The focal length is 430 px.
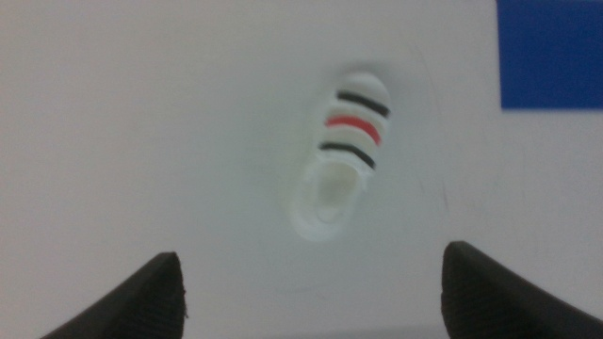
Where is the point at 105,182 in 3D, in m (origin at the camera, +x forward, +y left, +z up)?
(0.310, 0.145, -0.008)

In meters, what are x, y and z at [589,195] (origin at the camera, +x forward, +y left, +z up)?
(0.338, -0.223, -0.019)

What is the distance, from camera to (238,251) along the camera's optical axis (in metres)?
0.32

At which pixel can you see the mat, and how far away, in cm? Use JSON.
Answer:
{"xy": [552, 52], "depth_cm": 34.0}

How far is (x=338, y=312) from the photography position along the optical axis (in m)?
0.32

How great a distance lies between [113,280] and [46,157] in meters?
0.10

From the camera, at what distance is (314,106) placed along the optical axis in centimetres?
32.1

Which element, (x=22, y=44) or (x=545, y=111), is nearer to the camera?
(x=22, y=44)

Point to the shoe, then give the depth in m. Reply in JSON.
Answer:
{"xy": [340, 154], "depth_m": 0.306}

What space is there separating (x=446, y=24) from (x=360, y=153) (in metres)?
0.13

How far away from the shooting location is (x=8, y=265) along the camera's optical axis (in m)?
0.30

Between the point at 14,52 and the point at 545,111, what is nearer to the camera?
the point at 14,52

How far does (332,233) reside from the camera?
32.2 centimetres

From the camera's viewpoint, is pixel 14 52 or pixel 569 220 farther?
pixel 569 220

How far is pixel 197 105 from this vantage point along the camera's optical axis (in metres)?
0.31

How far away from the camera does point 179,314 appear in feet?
0.37

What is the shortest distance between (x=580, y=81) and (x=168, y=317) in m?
0.36

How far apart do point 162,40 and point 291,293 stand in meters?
0.21

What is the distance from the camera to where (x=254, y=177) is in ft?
1.04
